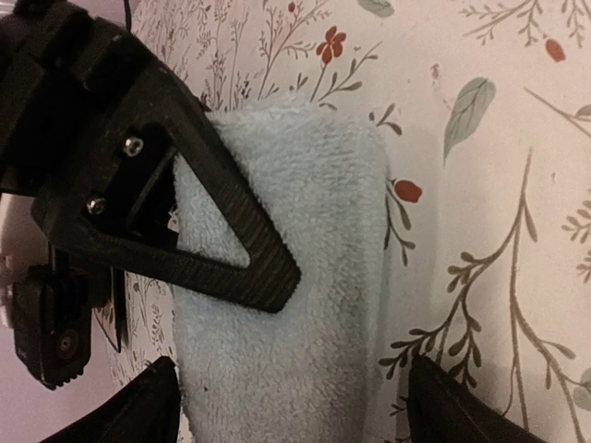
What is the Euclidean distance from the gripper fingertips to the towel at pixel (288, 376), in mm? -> 12 mm.
